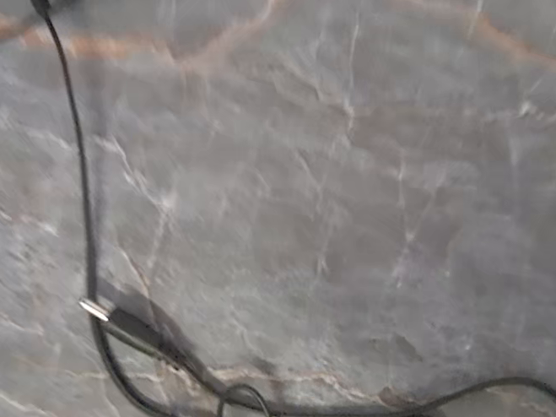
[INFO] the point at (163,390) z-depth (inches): 6.5
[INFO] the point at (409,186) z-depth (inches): 6.8
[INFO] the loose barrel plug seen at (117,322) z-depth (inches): 6.5
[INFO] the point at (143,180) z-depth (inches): 7.1
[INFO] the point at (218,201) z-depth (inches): 6.9
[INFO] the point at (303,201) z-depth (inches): 6.8
